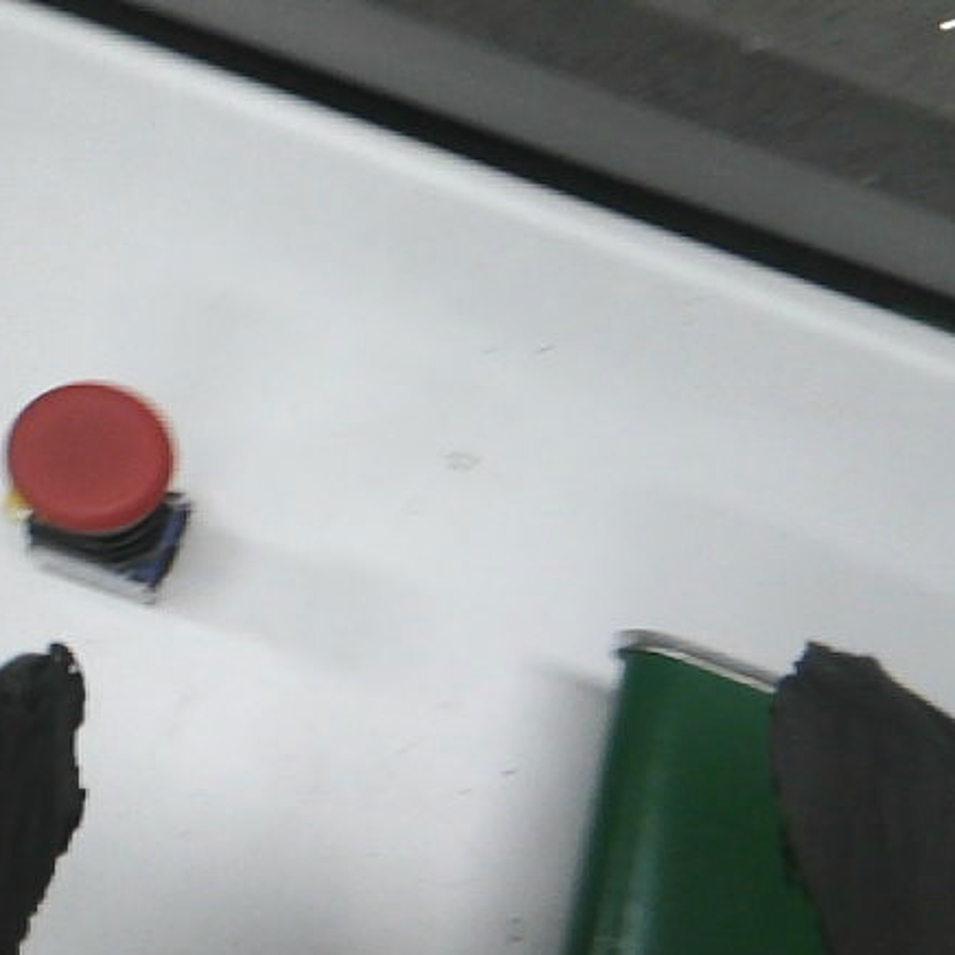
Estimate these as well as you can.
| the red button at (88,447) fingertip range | 16.3 centimetres |
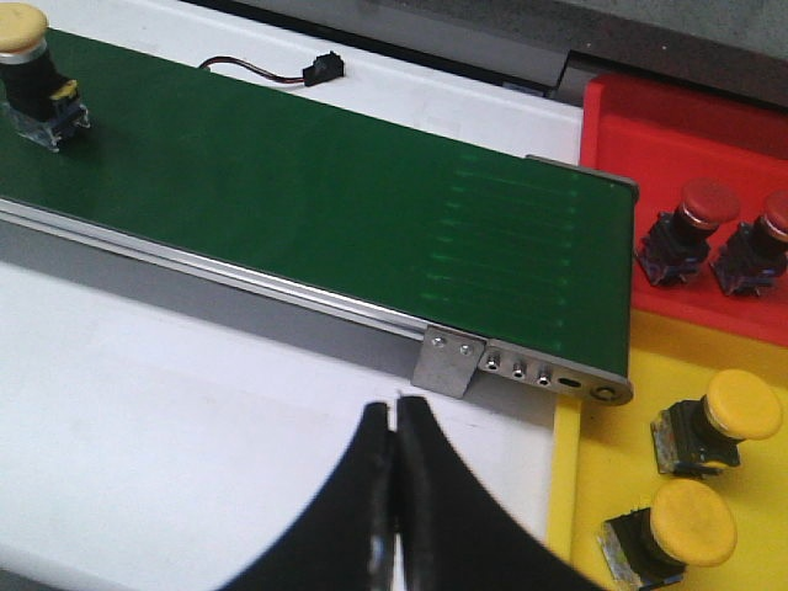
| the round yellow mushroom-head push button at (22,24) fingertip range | 32.6 centimetres |
